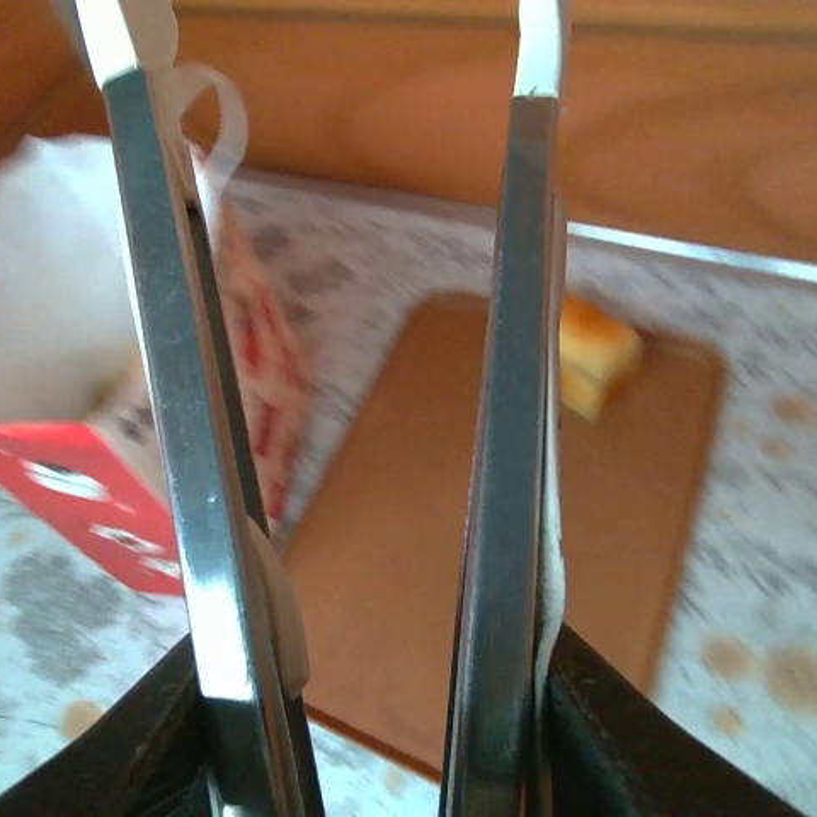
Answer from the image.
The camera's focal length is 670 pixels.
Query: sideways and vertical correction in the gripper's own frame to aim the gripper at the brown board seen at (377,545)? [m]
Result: 0.008 to the right, then 0.241 down
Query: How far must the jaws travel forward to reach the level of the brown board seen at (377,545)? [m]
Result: 0.330
